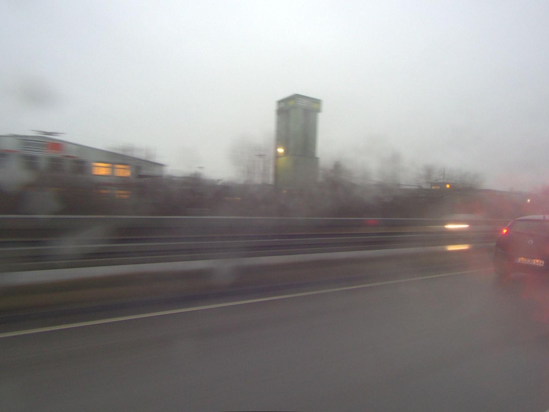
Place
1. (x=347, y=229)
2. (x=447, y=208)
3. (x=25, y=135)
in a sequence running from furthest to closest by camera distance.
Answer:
1. (x=25, y=135)
2. (x=447, y=208)
3. (x=347, y=229)

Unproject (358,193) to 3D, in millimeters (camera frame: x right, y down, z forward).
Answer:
(7435, -1059, 30506)

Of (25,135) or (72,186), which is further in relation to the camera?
(25,135)

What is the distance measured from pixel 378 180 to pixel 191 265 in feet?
95.5

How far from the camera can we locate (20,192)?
16.8 m

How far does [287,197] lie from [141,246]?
20047 millimetres

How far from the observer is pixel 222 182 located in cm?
2885

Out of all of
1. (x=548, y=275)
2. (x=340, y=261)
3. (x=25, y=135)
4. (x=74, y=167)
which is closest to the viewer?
(x=548, y=275)

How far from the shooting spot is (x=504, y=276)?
6.27m

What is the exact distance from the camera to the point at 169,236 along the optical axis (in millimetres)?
6356

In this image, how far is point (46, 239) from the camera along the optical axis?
4.94m

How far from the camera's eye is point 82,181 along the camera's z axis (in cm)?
1977

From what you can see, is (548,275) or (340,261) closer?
(548,275)

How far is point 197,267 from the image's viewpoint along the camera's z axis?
6903 millimetres

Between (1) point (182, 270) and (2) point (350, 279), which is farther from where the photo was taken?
(2) point (350, 279)

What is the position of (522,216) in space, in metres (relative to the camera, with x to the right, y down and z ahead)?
(4.56, 0.19, 6.39)

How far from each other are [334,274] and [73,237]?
4.99 meters

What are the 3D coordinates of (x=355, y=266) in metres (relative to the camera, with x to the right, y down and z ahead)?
(1.82, 1.31, 7.66)

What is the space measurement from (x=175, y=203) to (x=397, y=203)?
21.6 m

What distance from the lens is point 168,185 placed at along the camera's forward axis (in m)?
21.8

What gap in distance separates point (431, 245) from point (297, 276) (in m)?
6.31

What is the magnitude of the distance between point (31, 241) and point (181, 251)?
2315mm

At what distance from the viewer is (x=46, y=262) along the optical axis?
4699mm
